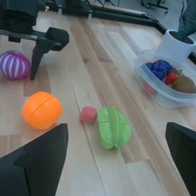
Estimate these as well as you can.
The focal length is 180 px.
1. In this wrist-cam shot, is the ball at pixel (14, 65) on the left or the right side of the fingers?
left
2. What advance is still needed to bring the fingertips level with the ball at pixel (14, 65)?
19.4 cm
